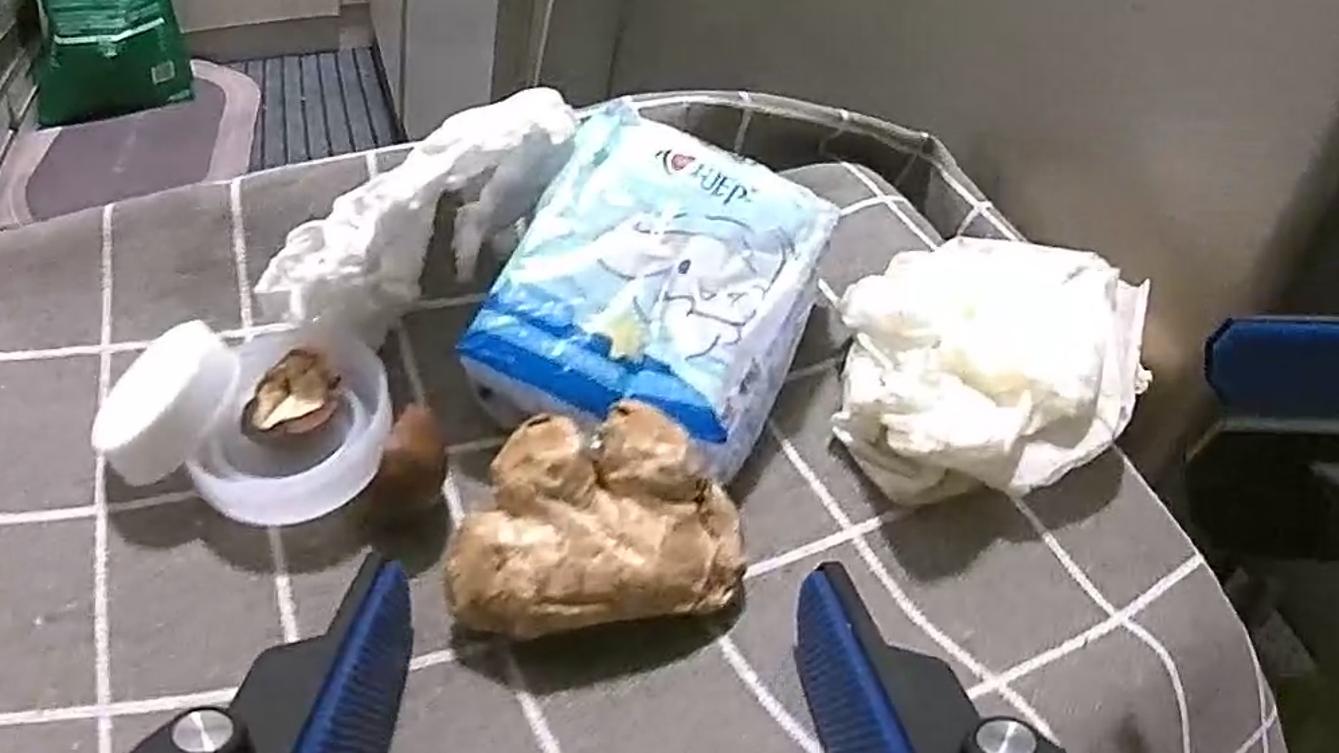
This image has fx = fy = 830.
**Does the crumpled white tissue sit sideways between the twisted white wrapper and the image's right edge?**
Yes

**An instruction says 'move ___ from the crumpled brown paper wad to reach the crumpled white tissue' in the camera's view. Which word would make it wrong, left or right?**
Left

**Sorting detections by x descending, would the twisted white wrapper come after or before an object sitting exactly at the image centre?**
After

